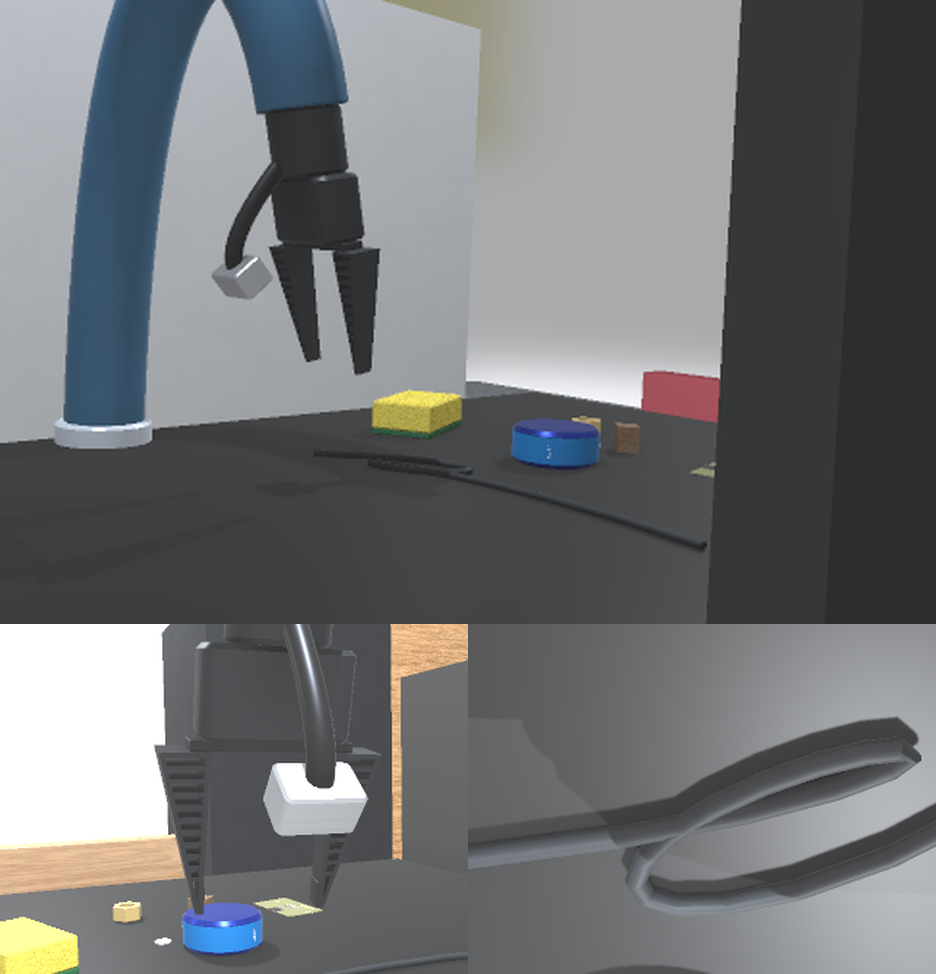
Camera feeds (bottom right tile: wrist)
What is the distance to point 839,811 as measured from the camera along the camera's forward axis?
23.0cm

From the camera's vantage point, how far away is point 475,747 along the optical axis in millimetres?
220

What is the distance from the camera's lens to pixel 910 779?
219 mm

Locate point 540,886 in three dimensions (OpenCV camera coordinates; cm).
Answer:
(-4.8, 2.6, 26.0)

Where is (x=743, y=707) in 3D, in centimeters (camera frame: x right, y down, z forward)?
(1.0, -2.2, 20.5)

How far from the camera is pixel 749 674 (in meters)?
0.198

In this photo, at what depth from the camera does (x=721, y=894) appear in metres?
0.256

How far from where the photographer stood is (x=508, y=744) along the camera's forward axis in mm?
219

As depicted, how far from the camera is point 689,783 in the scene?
0.739 ft

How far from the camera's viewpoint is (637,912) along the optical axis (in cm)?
26.7

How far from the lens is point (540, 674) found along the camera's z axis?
0.663 ft

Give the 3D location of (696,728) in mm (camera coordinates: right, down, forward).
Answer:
(-1, -18, 211)
